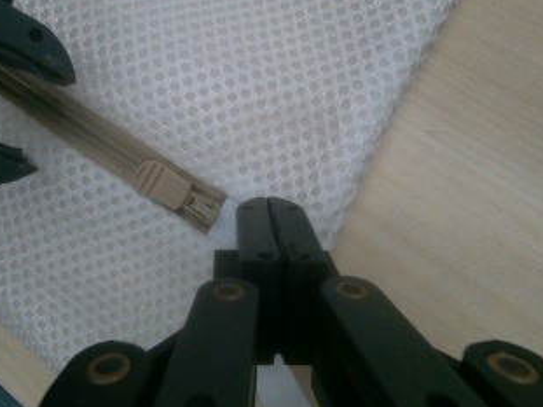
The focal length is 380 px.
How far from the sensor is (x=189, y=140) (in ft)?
0.377

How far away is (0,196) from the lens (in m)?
0.115

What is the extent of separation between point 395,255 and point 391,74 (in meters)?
0.051

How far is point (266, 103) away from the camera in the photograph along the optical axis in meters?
0.114

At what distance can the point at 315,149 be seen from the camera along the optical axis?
4.40 inches

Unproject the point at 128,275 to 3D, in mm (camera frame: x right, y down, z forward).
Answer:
(-44, 22, 114)

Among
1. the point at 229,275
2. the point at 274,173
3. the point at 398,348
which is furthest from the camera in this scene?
the point at 274,173

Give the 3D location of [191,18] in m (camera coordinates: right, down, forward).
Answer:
(-0.026, -0.059, 0.119)

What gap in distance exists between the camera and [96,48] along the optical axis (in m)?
0.118

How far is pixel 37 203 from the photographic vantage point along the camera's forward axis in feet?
0.377

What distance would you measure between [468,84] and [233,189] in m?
0.073

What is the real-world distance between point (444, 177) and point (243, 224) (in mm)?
64

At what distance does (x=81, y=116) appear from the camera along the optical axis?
0.385 feet

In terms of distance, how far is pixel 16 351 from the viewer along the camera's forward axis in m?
0.116

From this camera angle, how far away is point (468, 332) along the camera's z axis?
0.111 meters

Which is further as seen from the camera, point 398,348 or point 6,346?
point 6,346

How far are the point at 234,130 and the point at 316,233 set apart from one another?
0.128 ft

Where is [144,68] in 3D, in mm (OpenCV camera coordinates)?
(-40, -43, 117)

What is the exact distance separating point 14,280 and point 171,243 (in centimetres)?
5.5

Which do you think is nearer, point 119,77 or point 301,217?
point 301,217

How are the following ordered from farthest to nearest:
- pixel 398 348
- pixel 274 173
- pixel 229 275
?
pixel 274 173 > pixel 229 275 > pixel 398 348

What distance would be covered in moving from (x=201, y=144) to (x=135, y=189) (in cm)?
2.5

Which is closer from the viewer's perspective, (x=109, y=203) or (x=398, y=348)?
(x=398, y=348)
